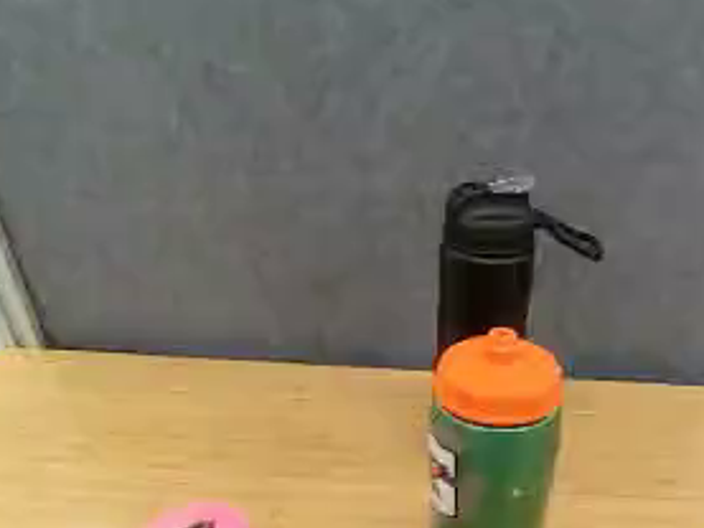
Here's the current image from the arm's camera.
Depth-wise, which is further back, the orange lid at x=499, y=382 or the looped lid at x=489, y=222?
Answer: Depth comparison of the orange lid at x=499, y=382 and the looped lid at x=489, y=222: the farther is the looped lid.
Which of the spot at x=590, y=493 or the spot at x=372, y=21 is the shorter distance from the camera?
Answer: Of the spot at x=590, y=493 and the spot at x=372, y=21, the lower depth value goes to the spot at x=590, y=493.
Which of the spot at x=608, y=82 and the spot at x=130, y=356 is the camera farther from?
Answer: As for the spot at x=608, y=82 and the spot at x=130, y=356, the farther away is the spot at x=130, y=356.
Quick one: depth of the spot at x=400, y=54?
Answer: From the lens, the spot at x=400, y=54 is about 0.610 metres away.
So how far away from us is the spot at x=92, y=491 in this picture?
Answer: The spot at x=92, y=491 has a depth from the camera of 0.535 metres.
what depth is the spot at x=227, y=470 at
Answer: Seen from the camera, the spot at x=227, y=470 lies at a depth of 0.548 metres.
